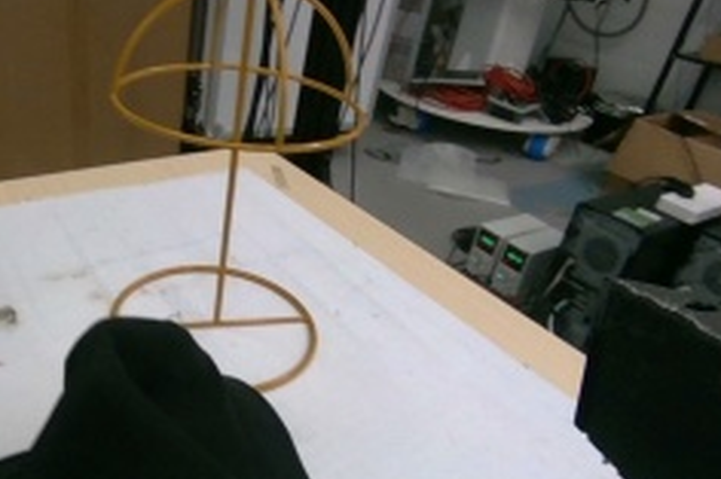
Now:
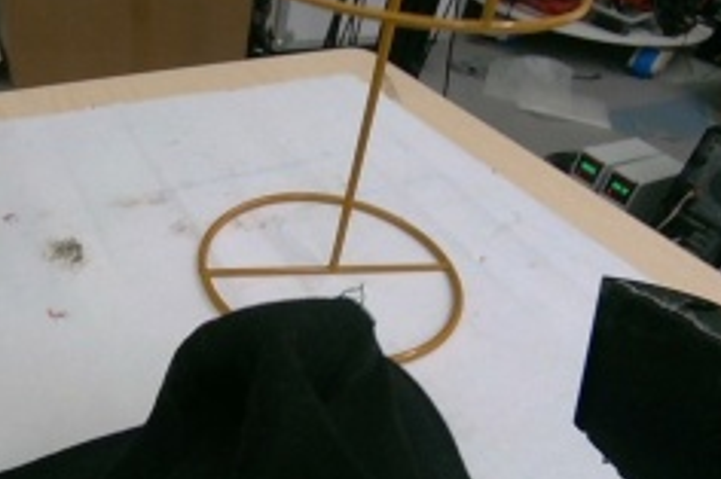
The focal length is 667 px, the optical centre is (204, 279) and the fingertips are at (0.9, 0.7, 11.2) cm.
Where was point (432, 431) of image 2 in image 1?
[269, 429]
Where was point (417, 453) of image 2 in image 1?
[249, 439]
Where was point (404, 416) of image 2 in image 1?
[241, 415]
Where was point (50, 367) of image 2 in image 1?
out of view
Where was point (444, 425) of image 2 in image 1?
[284, 429]
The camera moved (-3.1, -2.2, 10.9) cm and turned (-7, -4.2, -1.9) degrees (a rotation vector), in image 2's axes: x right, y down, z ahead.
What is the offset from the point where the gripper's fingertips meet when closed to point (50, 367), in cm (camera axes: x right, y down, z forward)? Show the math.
Match in image 1: out of view, so can't triangulate
Depth ≈ 33.3 cm
Right of the camera = (x - centre x) · depth / focal length = (50 - 204) · 33.3 / 667 = -7.7 cm
Down from the camera = (y - centre y) · depth / focal length = (367 - 279) · 33.3 / 667 = 4.4 cm
From the fingertips = (right, down, depth) - fingertips = (-7.7, 4.4, 33.3) - (0.9, 0.7, 11.2) = (-8.6, 3.7, 22.1) cm
Would closing now pinch that exact spot? no
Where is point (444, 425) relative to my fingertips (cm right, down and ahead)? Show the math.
Match in image 1: (284, 429)
Lens distortion: small
With the camera's turn undone = (284, 429) rotated by (7, 4.2, 1.9) degrees = (328, 350)
Parallax in x = 328 - 444 = -116 px
Pixels from centre = 328 - 204 = 124 px
Depth = (focal length · move right - pixels from centre · move ahead) / parallax = (667 · (-3.1) - 124 · 10.9) / (-116) = (-2067.7 - 1351.6) / (-116) = -3419.3 / (-116) = 29.5 cm
Right of the camera = (x - centre x) · depth / focal length = (444 - 204) · 29.5 / 667 = 10.6 cm
Down from the camera = (y - centre y) · depth / focal length = (425 - 279) · 29.5 / 667 = 6.5 cm
From the fingertips = (right, down, depth) - fingertips = (10.6, 6.5, 29.5) - (0.9, 0.7, 11.2) = (9.7, 5.8, 18.3) cm
Would closing now pinch that exact spot? no
